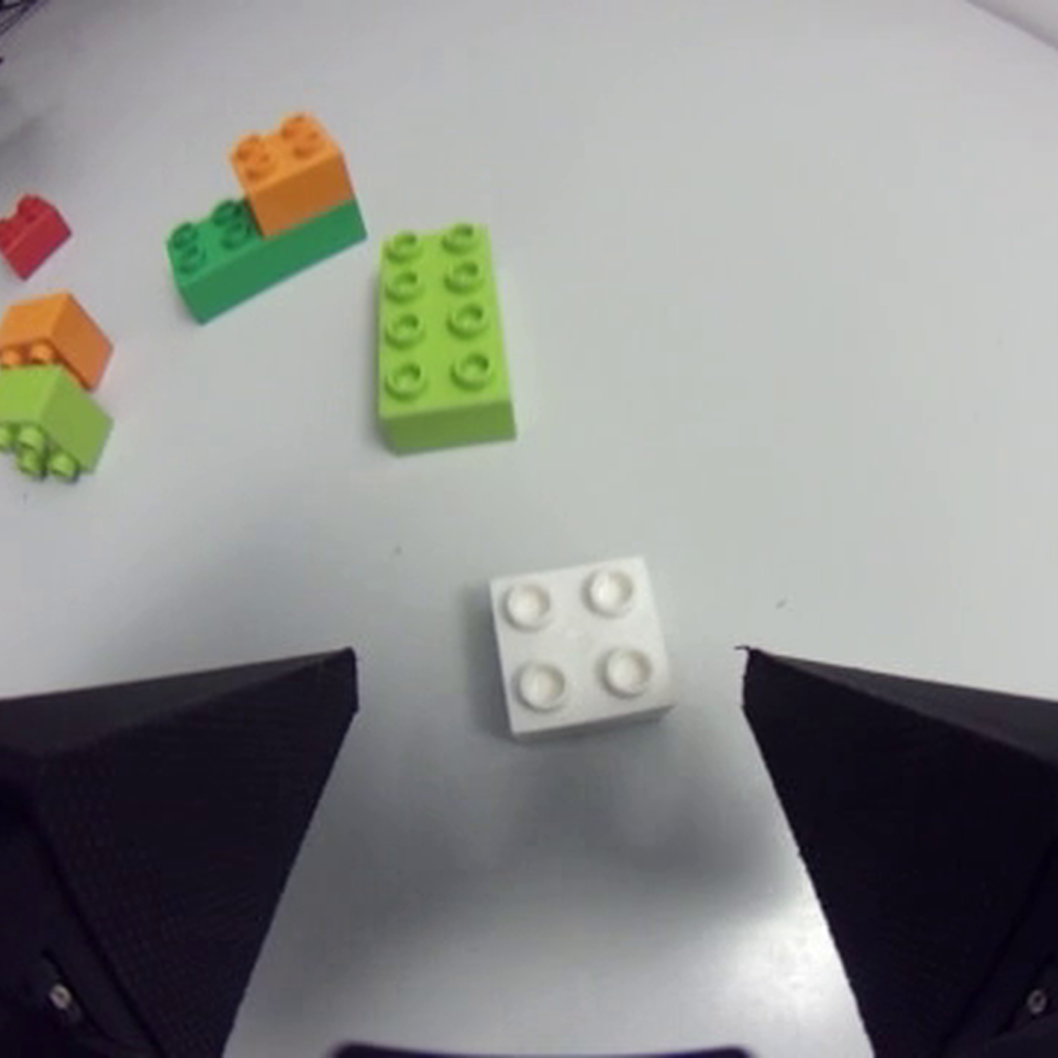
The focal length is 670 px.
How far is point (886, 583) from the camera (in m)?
0.15
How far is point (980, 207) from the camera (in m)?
0.22
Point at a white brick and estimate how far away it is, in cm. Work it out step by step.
Location: (580, 645)
Endpoints: (501, 659), (663, 632)
Span in pixels = sqrt((663 - 501)^2 + (659 - 632)^2) = 164 px
Actual span: about 3.2 cm
Distance = focal length * actual span / span in pixels = 670 * 3.2 / 164 = 13.1 cm
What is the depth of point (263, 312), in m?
0.19
